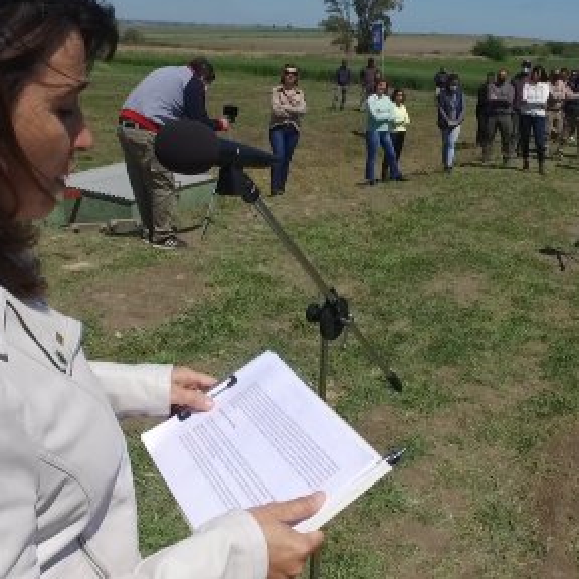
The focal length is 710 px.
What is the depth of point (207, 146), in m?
2.04
